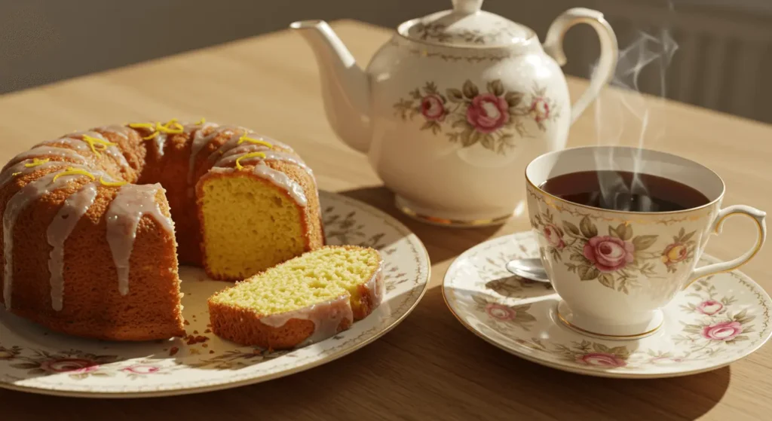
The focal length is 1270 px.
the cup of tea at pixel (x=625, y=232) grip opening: 86 millimetres
